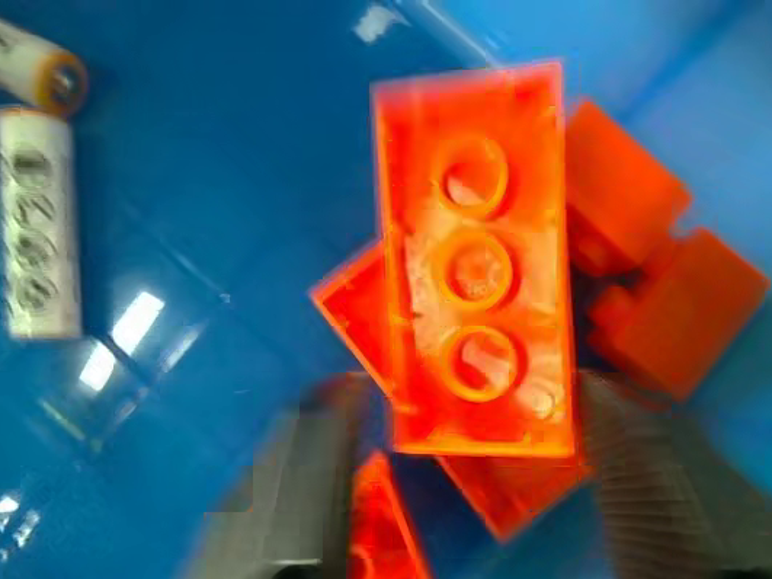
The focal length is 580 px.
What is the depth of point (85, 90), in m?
0.147
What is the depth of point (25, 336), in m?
0.144
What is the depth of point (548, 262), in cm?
9.7
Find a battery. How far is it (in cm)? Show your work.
Position in the image: (32, 138)
Edge pixels: (31, 109), (43, 337)
Apparent size = √((43 - 31)² + (337 - 109)²) = 228 px
Actual size ≈ 5.7 cm
Depth = focal length · actual size / apparent size = 580 · 5.7 / 228 = 14.5 cm
